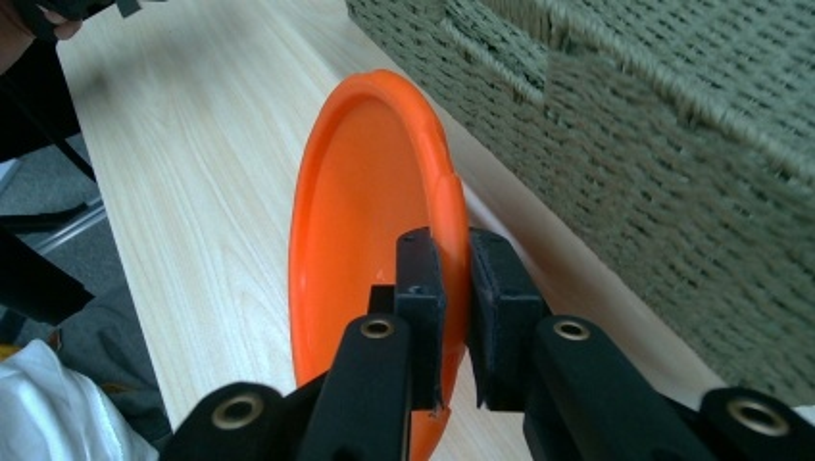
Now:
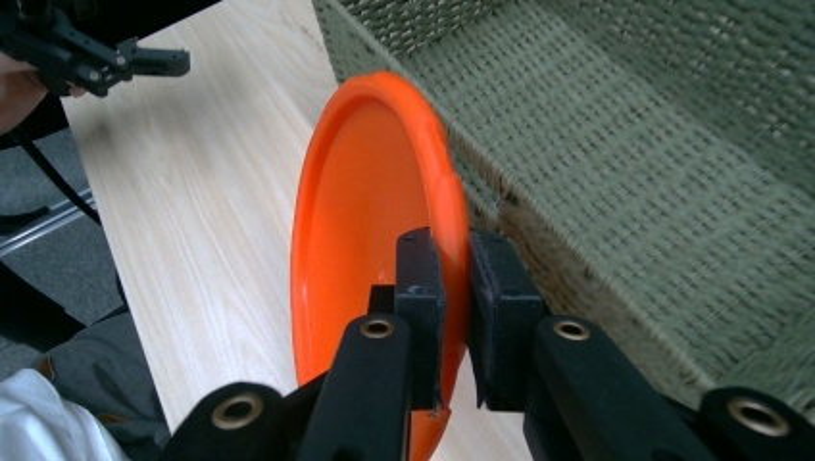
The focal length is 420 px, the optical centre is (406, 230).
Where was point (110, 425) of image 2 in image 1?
[114, 395]
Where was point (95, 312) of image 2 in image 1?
hidden
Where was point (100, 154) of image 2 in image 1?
[96, 107]
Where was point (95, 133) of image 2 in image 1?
[91, 86]
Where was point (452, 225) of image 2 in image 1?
moved
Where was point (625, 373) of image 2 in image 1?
on the gripper
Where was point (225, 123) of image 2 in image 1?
[225, 61]
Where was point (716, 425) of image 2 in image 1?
on the gripper
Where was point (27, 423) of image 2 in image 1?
[21, 389]
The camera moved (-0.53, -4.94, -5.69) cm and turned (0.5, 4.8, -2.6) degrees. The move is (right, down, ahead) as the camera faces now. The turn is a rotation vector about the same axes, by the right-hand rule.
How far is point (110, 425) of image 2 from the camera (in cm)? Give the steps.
In image 1: (114, 395)
Lens distortion: small
Without the rotation = (114, 395) rotated by (-0.5, -4.8, 2.6) degrees = (49, 395)
Disparity in x = 49 - 110 = -61 px
Pixels from centre = 49 - 406 = -357 px
Depth = (focal length · move right - pixels from centre · move ahead) / disparity = (420 · (-0.53) - (-357) · (-5.69)) / (-61) = (-222.6 - 2031.33) / (-61) = -2253.93 / (-61) = 36.9 cm
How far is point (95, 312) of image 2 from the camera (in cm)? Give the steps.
In image 1: hidden, so can't triangulate
Estimated depth ≈ 108.4 cm
